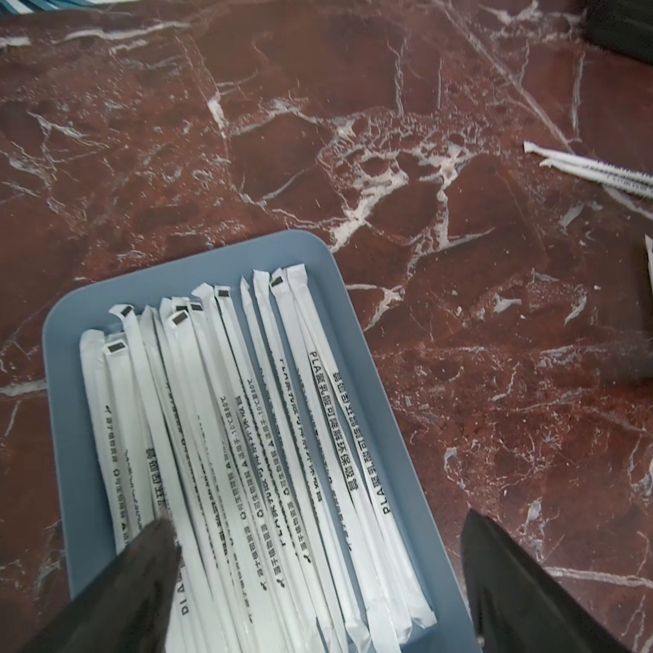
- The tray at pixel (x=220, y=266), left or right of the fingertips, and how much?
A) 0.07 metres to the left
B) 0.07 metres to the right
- A) 0.07 metres to the left
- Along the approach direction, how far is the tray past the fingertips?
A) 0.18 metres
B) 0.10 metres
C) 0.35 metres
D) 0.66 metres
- A) 0.18 metres
